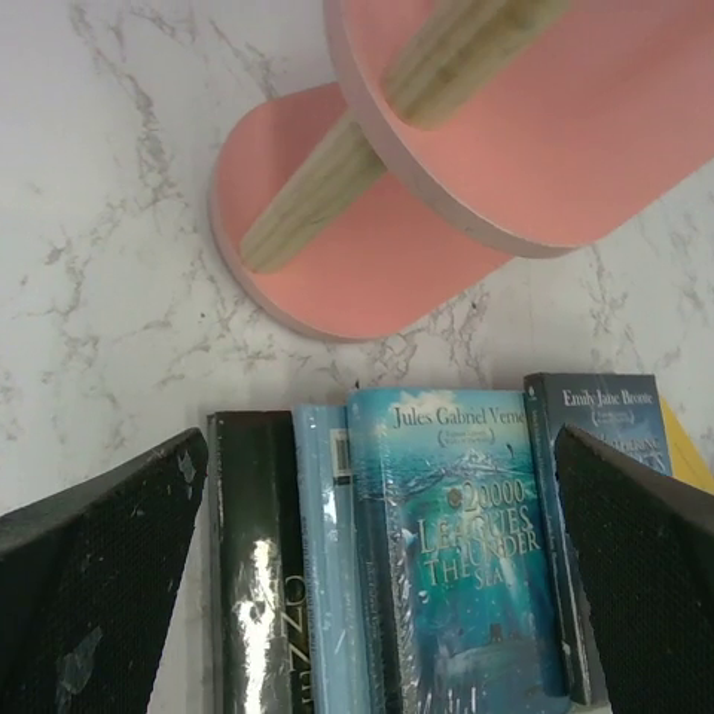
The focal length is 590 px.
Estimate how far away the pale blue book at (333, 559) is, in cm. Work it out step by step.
True size ≈ 2.9 cm
Opposite edges: (305, 561), (355, 558)
Size in the image = √((355 − 305)² + (561 − 558)²) = 50 px
Depth = focal length × true size ÷ size in the image = 590 × 2.9 ÷ 50 = 34.2 cm
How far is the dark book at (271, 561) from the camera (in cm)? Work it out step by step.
True size ≈ 4.7 cm
Opposite edges: (219, 565), (302, 560)
Size in the image = √((302 − 219)² + (565 − 560)²) = 83 px
Depth = focal length × true size ÷ size in the image = 590 × 4.7 ÷ 83 = 33.4 cm
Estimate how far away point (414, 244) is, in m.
0.42
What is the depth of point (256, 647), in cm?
31.5
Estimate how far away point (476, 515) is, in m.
0.36
